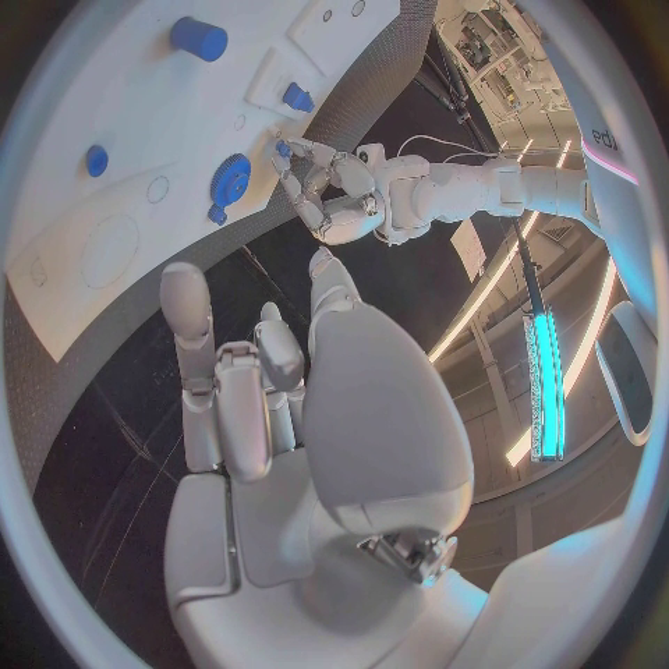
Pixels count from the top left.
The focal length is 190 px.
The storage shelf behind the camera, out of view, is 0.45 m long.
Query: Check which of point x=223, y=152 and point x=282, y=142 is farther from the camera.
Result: I'd go with point x=282, y=142.
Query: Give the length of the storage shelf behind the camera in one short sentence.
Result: The storage shelf is 0.45 m long.
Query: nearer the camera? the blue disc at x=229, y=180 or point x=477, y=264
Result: Pretty sure it's the blue disc at x=229, y=180.
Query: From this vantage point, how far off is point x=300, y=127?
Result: Roughly 0.233 metres.
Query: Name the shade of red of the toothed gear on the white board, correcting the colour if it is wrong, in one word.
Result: Blue
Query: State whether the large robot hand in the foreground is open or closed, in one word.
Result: Open
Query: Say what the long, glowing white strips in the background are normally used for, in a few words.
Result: Lighting the room
